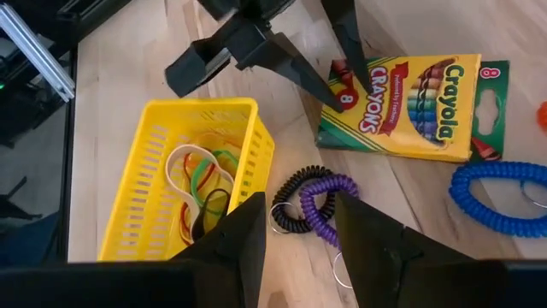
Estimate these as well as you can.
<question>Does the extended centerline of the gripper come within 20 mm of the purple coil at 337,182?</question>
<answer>nope</answer>
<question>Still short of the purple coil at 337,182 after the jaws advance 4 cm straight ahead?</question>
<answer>yep</answer>
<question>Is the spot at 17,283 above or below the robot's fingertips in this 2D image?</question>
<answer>below</answer>
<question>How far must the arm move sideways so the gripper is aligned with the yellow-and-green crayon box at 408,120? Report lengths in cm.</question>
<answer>right by 7.5</answer>
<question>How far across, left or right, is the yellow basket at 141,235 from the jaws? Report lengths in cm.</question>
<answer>left by 12.7</answer>
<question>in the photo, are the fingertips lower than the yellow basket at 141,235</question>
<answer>nope</answer>
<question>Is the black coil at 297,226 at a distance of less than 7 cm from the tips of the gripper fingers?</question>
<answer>nope</answer>
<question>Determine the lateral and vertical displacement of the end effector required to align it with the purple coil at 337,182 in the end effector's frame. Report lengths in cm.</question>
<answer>right by 3.0; down by 3.2</answer>
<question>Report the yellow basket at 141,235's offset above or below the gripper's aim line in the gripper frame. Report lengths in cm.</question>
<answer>down by 9.1</answer>
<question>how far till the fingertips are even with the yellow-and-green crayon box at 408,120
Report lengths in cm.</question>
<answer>8.4</answer>
